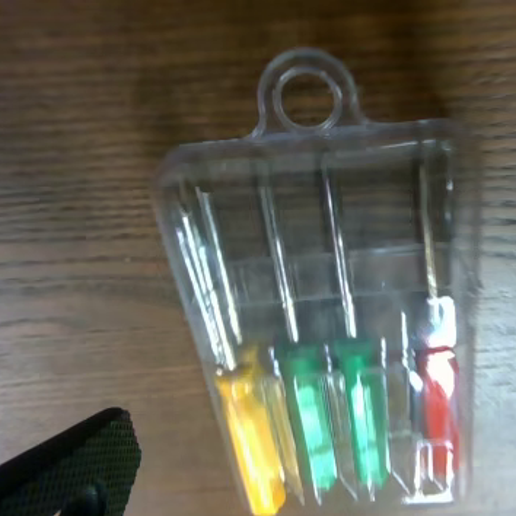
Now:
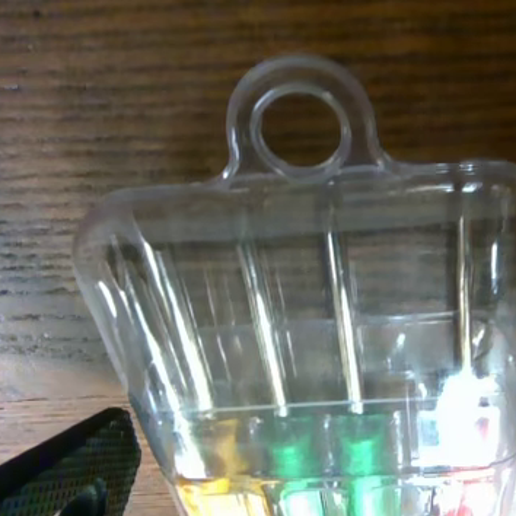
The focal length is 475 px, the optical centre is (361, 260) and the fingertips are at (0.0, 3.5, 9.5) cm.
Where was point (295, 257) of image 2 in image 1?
[303, 203]
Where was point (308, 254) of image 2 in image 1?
[312, 201]
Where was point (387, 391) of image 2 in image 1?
[372, 313]
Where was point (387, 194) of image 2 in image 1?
[368, 150]
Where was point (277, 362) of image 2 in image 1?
[289, 289]
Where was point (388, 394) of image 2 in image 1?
[374, 316]
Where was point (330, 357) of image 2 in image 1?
[329, 284]
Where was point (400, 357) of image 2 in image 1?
[381, 284]
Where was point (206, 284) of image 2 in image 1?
[237, 223]
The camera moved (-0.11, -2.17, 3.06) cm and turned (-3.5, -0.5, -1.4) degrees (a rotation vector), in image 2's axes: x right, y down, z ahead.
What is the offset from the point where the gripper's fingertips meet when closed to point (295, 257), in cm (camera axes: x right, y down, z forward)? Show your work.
Match in image 1: (303, 203)
Lens distortion: small
Without the rotation = (303, 203) rotated by (3.5, 0.5, 1.4) degrees = (308, 172)
Parallax in y = 172 - 257 = -85 px
Pixels from centre = 172 - 260 = -88 px
Depth = (focal length * move down - pixels from centre * move ahead) / parallax = (475 * (-2.17) - (-88) * 3.06) / (-85) = (-1030.75 - (-269.28)) / (-85) = -761.47 / (-85) = 9.0 cm
Right of the camera = (x - centre x) * depth / focal length = (295 - 361) * 9.0 / 475 = -1.3 cm
Down from the camera = (y - centre y) * depth / focal length = (257 - 260) * 9.0 / 475 = -0.1 cm
Offset = (right, down, depth) - fingertips = (-1.3, -0.1, 9.0) - (0.0, 3.5, 9.5) = (-1.3, -3.6, -0.5) cm
Between the fingers? no
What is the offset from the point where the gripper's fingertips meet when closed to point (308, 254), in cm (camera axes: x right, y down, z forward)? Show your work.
Match in image 1: (312, 201)
Lens distortion: small
Without the rotation = (312, 201) rotated by (3.5, 0.5, 1.4) degrees = (318, 170)
Parallax in y = 170 - 254 = -84 px
Pixels from centre = 170 - 260 = -90 px
Depth = (focal length * move down - pixels from centre * move ahead) / parallax = (475 * (-2.17) - (-90) * 3.06) / (-84) = (-1030.75 - (-275.4)) / (-84) = -755.35 / (-84) = 9.0 cm
Right of the camera = (x - centre x) * depth / focal length = (308 - 361) * 9.0 / 475 = -1.0 cm
Down from the camera = (y - centre y) * depth / focal length = (254 - 260) * 9.0 / 475 = -0.1 cm
Offset = (right, down, depth) - fingertips = (-1.0, -0.1, 9.0) - (0.0, 3.5, 9.5) = (-1.0, -3.6, -0.5) cm
Between the fingers? no
